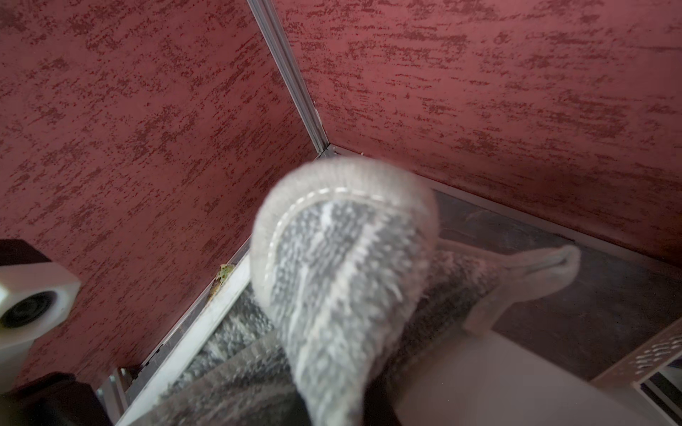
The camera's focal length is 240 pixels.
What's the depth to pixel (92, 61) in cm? The camera is 35.1 cm from pixel (92, 61).
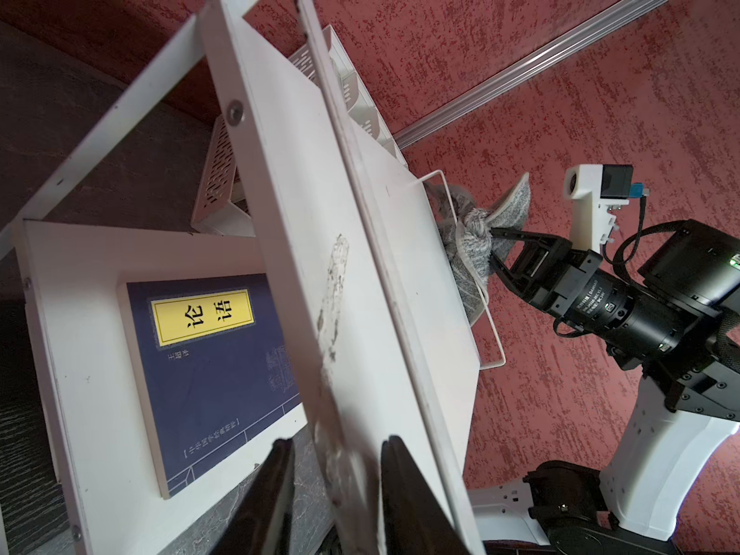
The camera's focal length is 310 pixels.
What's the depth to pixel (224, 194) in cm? The camera is 45.0 cm from pixel (224, 194).
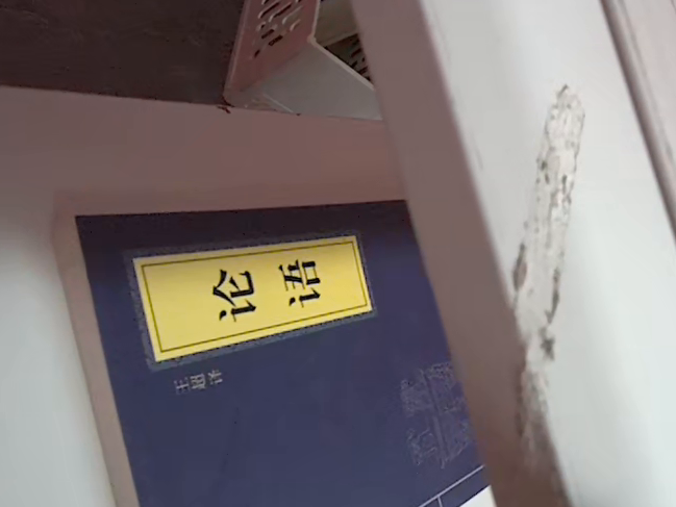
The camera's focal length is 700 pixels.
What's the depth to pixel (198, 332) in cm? The camera is 25.1 cm from pixel (198, 332).
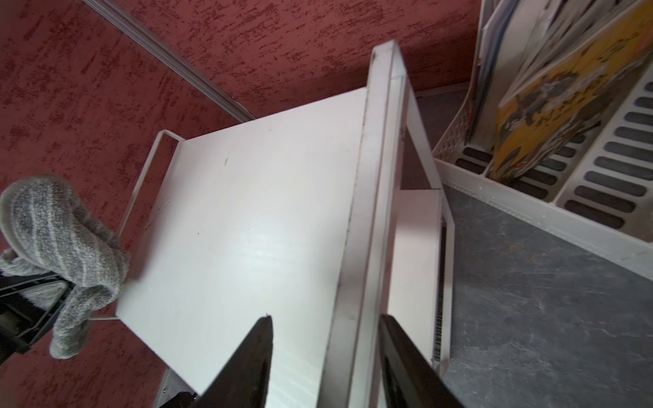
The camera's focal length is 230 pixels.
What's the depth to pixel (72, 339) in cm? The camera is 22.1 cm from pixel (72, 339).
